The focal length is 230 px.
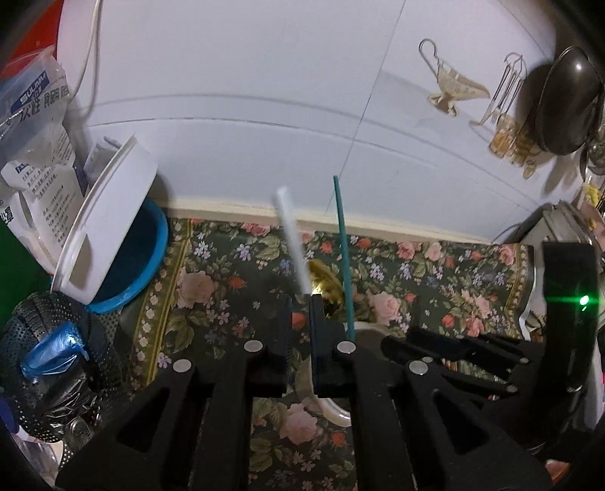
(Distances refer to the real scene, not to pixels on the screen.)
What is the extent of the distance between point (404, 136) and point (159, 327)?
0.382 metres

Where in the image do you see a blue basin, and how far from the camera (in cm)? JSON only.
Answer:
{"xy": [151, 257], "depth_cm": 22.3}

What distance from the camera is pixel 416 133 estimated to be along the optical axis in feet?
0.820

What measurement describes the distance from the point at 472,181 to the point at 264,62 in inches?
14.13

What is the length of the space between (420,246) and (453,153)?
0.612 ft

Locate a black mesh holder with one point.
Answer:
(33, 321)

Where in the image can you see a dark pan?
(567, 101)

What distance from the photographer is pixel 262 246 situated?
33.9 cm

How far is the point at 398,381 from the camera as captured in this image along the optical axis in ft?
0.202

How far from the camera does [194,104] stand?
0.204m

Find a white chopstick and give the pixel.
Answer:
(291,241)

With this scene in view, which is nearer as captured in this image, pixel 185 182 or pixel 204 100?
pixel 204 100

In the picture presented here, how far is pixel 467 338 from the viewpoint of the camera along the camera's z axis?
14.0cm

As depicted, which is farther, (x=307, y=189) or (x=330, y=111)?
(x=307, y=189)

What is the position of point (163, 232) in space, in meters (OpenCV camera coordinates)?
(-0.169, -0.013, 0.246)

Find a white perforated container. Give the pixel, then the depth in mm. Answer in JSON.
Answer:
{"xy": [110, 226], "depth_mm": 133}

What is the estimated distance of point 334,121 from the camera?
0.239 metres

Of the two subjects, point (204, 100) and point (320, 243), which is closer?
point (204, 100)

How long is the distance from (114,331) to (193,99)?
279mm

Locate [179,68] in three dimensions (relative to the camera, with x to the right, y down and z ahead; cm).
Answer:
(-13.0, -18.5, 16.6)

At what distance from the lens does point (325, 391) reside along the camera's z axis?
6.5cm

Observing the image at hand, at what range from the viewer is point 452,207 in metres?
0.352
